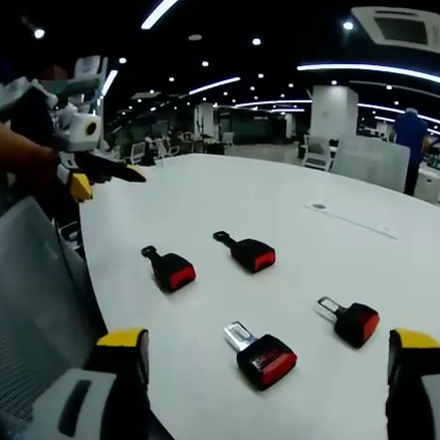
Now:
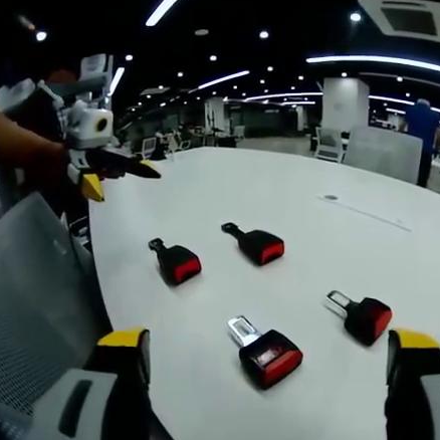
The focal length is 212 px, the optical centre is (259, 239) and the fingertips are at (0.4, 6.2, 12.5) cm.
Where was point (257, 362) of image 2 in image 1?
[255, 364]
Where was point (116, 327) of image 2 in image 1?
[111, 330]
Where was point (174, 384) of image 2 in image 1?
[173, 387]
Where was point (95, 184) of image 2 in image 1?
[85, 183]
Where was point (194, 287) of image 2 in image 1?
[188, 294]
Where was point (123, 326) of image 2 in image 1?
[121, 327]
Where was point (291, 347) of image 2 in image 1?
[286, 350]
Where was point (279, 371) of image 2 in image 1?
[275, 373]
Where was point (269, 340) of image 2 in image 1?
[265, 343]
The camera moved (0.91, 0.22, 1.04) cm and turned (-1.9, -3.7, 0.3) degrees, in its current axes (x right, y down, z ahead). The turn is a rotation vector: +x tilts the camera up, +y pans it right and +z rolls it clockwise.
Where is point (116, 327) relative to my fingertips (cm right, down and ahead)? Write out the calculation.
Same point in image 1: (111, 330)
Lens distortion: too large to triangulate
Depth ≈ 20.9 cm
Right of the camera ≈ -18.5 cm
Down from the camera ≈ 11.5 cm
From the fingertips = (right, down, depth) − fingertips = (-18.5, 11.5, 20.9) − (0.4, 6.2, 12.5) = (-18.9, 5.3, 8.4) cm
Between the fingers? no
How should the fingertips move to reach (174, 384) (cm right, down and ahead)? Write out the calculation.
Same point in image 1: (173, 387)
Lens distortion: significant, but it mostly cancels in the depth
Corrected for the turn = (173, 387) rotated by (1.9, 3.7, -0.3) degrees = (191, 374)
Parallax in x = 191 − 174 = 17 px
Pixels from centre = 191 − 259 = -68 px
Depth = (focal length × move right − pixels from centre × move ahead) ÷ parallax = (212 × 0.91 − (-68) × 1.04) ÷ 17 = (192.92 − (-70.72)) ÷ 17 = 263.64 ÷ 17 = 15.5 cm
Right of the camera ≈ -8.2 cm
Down from the camera ≈ 13.9 cm
From the fingertips = (right, down, depth) − fingertips = (-8.2, 13.9, 15.5) − (0.4, 6.2, 12.5) = (-8.6, 7.7, 3.0) cm
Between the fingers? no
